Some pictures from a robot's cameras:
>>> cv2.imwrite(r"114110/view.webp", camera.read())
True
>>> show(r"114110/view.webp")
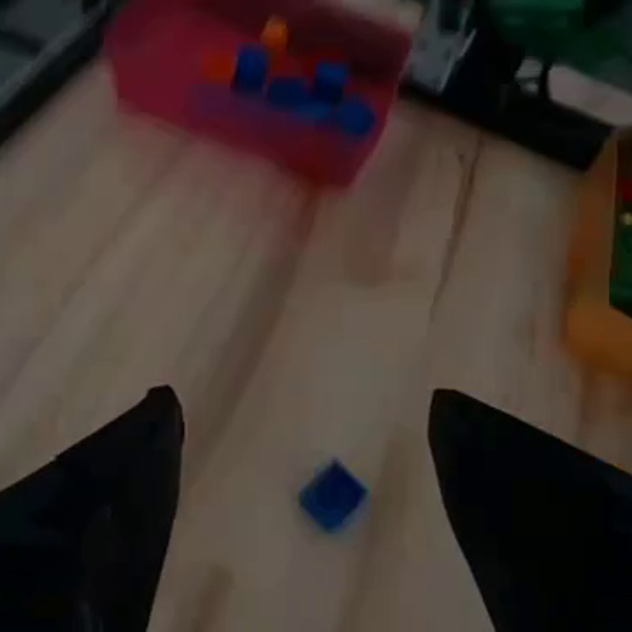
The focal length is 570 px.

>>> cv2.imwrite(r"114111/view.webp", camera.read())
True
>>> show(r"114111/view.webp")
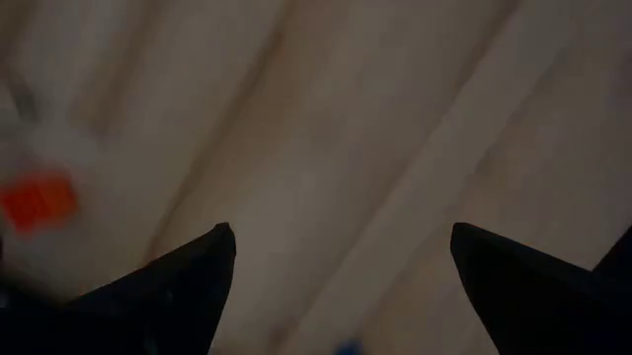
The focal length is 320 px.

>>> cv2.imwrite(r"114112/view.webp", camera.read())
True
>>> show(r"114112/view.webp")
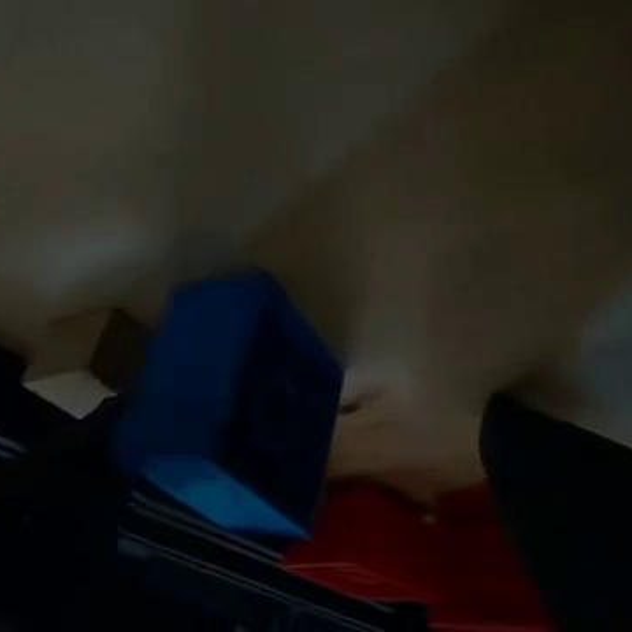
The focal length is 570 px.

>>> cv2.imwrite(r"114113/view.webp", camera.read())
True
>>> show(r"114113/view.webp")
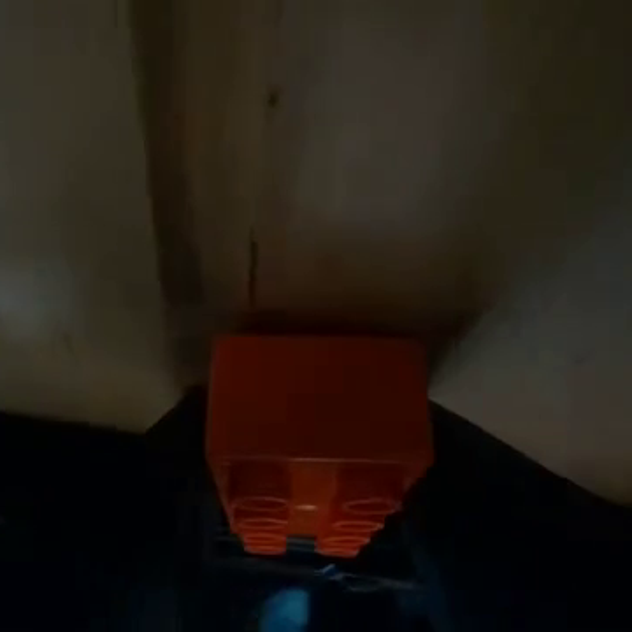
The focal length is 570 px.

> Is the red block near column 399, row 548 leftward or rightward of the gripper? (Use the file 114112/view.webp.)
Right, judging by the image.
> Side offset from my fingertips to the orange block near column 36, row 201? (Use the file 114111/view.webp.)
Maybe 8.1 inches to the left.
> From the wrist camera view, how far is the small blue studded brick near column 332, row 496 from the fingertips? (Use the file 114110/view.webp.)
About 10.5 inches.
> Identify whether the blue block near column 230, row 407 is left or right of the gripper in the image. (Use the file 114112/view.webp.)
Going by the photo, left.
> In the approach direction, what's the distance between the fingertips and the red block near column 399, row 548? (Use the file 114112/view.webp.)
Approx. 0.5 inches.
